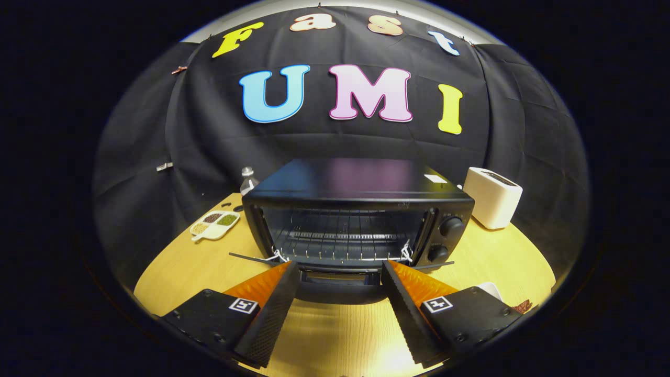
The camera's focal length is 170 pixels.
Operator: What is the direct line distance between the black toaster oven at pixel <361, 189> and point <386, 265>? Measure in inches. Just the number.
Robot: 4.5
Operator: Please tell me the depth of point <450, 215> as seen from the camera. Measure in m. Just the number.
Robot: 0.198
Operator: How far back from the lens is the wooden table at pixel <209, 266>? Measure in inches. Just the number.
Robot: 10.7
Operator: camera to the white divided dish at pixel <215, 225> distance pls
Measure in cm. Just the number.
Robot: 40.5
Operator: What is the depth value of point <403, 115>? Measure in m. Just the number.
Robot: 0.635
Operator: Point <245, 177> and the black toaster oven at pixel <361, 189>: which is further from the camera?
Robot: point <245, 177>
